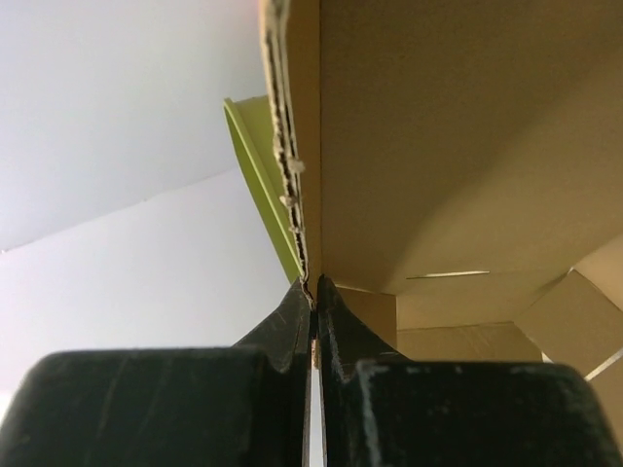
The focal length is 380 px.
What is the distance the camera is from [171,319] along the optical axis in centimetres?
79.2

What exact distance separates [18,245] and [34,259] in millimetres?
43

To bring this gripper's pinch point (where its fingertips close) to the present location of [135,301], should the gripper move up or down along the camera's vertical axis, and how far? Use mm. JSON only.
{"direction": "down", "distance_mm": 111}

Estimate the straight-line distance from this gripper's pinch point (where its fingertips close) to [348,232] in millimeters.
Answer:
56

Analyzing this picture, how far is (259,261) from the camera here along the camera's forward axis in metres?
0.84

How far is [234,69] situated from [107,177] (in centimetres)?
32.1

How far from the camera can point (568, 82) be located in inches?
4.91

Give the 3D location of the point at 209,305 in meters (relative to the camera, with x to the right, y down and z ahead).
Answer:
(-0.231, 0.140, 0.807)

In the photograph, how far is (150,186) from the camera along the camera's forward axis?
0.80 meters

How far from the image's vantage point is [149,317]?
788mm

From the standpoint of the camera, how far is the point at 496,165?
0.17m

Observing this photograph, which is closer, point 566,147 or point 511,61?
point 511,61

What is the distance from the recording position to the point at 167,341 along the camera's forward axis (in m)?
0.78

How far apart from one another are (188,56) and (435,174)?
49.3 cm

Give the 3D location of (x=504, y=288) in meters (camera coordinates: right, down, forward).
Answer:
(0.148, 0.039, 0.303)

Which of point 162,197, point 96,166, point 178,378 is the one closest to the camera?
point 178,378

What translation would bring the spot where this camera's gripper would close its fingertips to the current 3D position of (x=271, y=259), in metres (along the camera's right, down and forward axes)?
(-0.104, 0.025, 0.694)

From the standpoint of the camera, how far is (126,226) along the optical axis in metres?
0.83

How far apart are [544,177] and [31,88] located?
572mm

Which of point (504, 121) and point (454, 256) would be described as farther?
point (454, 256)

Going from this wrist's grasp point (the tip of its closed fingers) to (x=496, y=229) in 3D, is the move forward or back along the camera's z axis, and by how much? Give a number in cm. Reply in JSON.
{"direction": "forward", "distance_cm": 7.3}

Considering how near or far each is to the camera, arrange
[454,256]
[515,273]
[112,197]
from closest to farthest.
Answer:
[454,256] → [515,273] → [112,197]

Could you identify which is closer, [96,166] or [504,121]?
[504,121]

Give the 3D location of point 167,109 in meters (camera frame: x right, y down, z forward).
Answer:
(-0.244, -0.209, 0.612)

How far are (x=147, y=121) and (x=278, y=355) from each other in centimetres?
64.1

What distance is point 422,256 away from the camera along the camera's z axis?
24.1 centimetres

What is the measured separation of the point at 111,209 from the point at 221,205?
0.756 feet
